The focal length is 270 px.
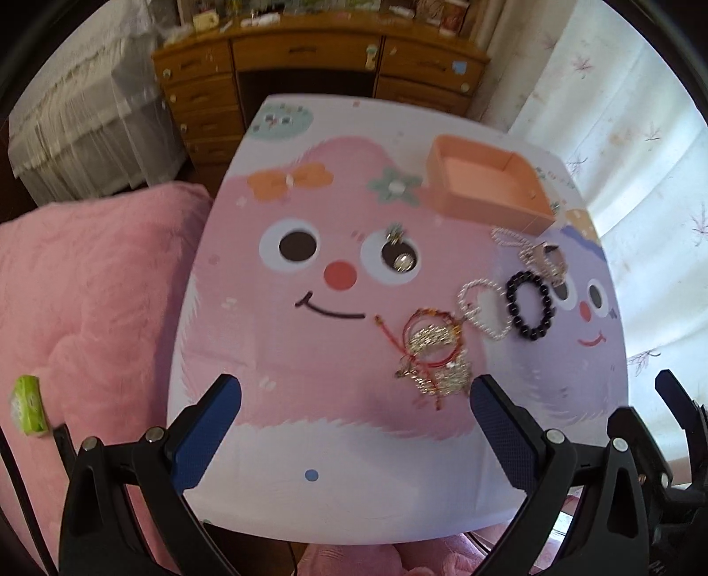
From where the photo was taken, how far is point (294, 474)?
21.3 cm

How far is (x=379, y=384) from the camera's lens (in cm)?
24.9

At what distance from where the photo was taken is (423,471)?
0.222 m

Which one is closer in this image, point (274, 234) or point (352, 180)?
point (274, 234)

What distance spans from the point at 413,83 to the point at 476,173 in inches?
24.16

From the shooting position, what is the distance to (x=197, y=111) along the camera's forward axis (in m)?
0.767

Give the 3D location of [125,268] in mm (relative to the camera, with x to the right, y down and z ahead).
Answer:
(-453, -64, 401)

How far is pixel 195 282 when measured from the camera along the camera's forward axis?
0.267 meters

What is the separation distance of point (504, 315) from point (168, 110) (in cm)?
135.3

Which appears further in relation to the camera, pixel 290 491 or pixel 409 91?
pixel 409 91

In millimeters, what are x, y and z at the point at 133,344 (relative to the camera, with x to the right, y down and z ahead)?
(-405, 82, 378)

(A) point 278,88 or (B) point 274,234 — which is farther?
(A) point 278,88

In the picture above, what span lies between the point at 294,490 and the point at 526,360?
11.29 inches

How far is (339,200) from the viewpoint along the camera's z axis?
0.317 metres

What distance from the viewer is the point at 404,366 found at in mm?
257

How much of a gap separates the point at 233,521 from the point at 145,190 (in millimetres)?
658

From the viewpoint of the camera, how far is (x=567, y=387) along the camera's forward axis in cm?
26.0
